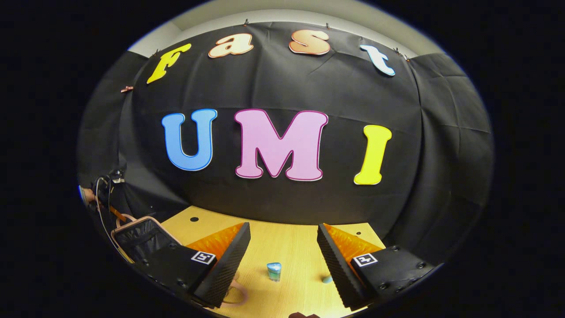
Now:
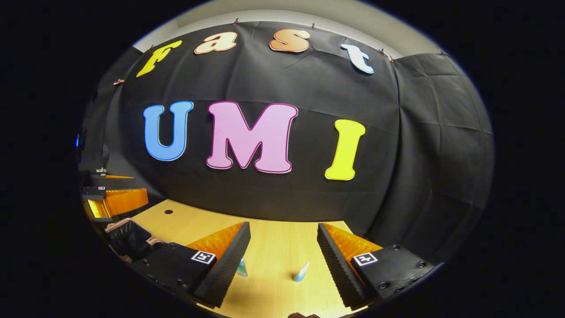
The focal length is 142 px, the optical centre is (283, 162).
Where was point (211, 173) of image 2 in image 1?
[239, 182]
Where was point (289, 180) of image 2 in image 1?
[319, 187]
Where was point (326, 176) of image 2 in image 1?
[355, 181]
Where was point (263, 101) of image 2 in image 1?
[291, 108]
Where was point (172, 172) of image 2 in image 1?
[198, 181]
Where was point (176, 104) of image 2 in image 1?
[198, 113]
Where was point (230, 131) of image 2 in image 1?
[259, 140]
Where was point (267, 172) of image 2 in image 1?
[298, 180]
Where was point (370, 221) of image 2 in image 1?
[392, 222]
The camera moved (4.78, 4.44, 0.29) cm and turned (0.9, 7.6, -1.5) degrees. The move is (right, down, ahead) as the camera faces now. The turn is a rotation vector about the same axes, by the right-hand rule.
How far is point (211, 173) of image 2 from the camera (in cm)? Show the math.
Match in image 1: (239, 182)
Lens distortion: too large to triangulate
Estimated depth ≈ 54.7 cm
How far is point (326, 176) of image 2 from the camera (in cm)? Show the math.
Match in image 1: (355, 181)
Lens distortion: too large to triangulate
Estimated depth ≈ 59.0 cm
